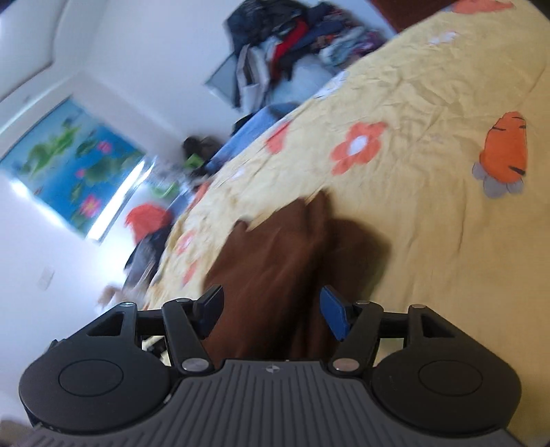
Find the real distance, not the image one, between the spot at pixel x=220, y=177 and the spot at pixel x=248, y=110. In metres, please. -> 1.40 meters
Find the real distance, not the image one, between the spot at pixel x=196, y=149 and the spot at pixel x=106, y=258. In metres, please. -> 1.65 meters
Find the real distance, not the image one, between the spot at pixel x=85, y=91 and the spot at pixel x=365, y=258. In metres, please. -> 3.61 meters
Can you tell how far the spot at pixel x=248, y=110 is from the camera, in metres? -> 2.00 meters
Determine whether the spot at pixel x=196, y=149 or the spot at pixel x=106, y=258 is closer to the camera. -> the spot at pixel x=106, y=258
